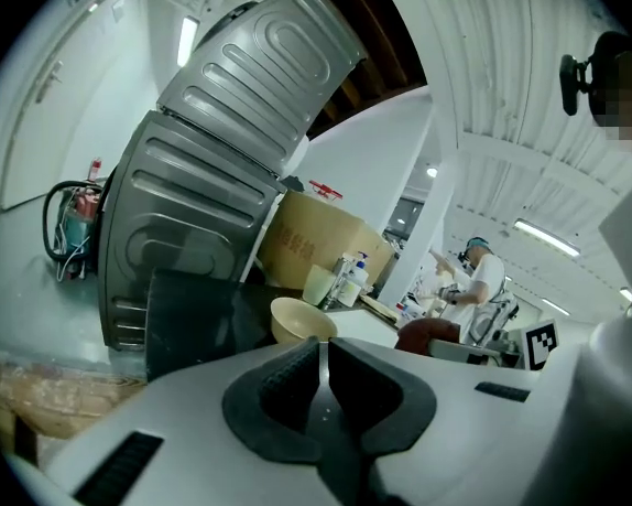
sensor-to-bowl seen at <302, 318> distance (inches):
11.9
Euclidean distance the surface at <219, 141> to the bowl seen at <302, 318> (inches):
21.4
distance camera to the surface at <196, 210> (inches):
18.0
